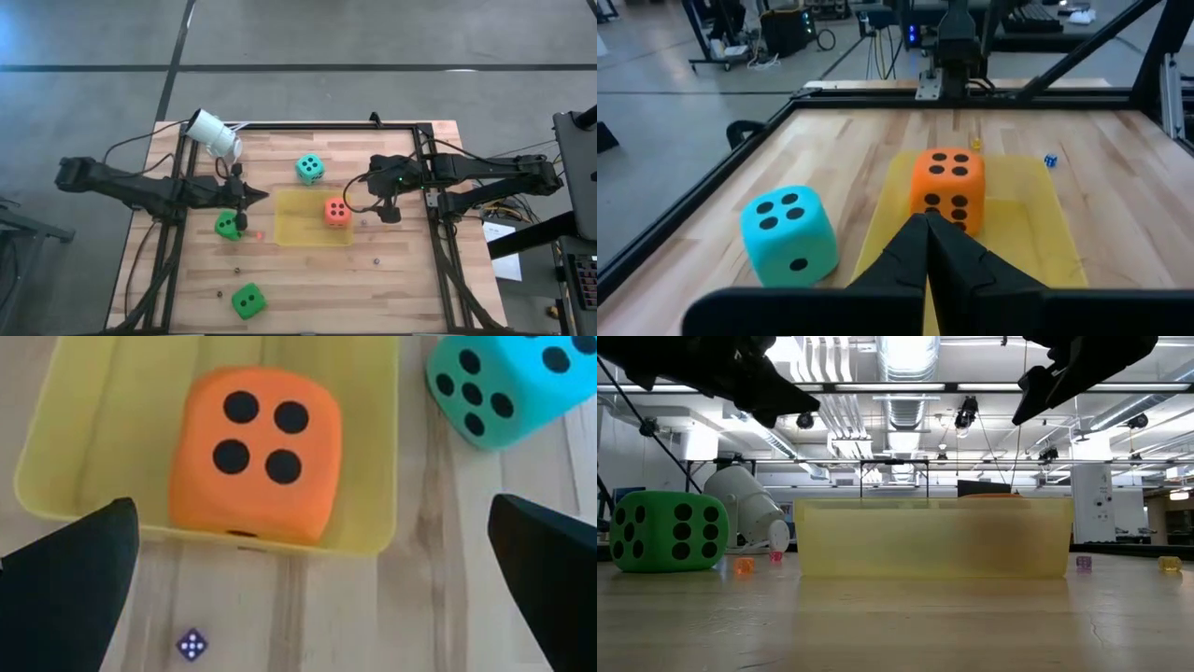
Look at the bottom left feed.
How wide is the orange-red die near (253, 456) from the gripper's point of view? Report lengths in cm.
About 7.8 cm across.
